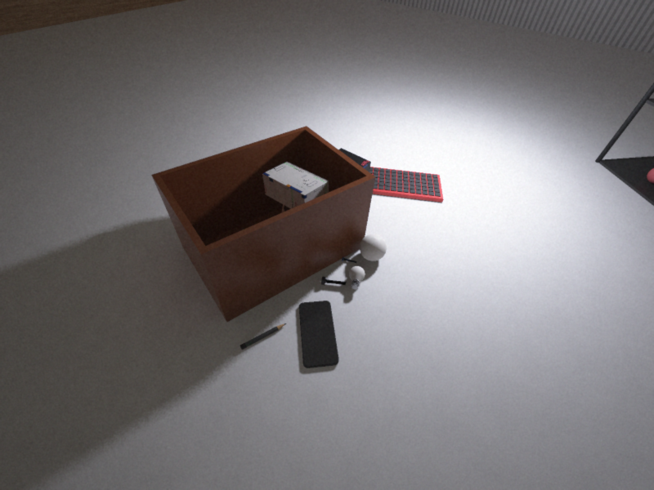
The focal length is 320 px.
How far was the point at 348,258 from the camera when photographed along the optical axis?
2.676 feet

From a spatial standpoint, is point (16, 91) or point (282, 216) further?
point (16, 91)

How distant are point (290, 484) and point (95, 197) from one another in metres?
0.91

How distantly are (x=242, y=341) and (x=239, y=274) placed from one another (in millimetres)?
147

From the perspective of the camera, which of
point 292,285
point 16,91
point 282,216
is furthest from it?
point 16,91

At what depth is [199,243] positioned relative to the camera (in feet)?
1.76

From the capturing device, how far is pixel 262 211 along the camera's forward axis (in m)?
0.89

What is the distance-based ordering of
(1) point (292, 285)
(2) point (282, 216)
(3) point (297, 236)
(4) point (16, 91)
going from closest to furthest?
1. (2) point (282, 216)
2. (3) point (297, 236)
3. (1) point (292, 285)
4. (4) point (16, 91)

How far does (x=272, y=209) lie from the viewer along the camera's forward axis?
91.2cm

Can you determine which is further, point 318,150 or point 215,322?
point 318,150

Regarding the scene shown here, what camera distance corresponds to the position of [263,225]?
57.1cm

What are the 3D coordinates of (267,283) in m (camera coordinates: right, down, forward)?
(-0.126, 0.082, 0.686)

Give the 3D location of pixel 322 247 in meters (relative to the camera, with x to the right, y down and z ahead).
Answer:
(-0.010, 0.006, 0.728)

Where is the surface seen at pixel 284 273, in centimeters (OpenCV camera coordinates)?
(-9.1, 6.3, 70.2)

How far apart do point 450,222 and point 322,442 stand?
65.5 cm

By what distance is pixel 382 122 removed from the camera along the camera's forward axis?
130.6 centimetres

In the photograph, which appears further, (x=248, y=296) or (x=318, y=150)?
(x=318, y=150)

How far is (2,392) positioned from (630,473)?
3.538ft

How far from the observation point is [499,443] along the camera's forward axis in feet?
1.80

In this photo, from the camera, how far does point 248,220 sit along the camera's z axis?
883 millimetres

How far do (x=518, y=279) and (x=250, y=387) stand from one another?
663 millimetres

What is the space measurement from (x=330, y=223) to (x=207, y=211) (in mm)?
314

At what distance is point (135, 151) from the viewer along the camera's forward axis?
1.10 m
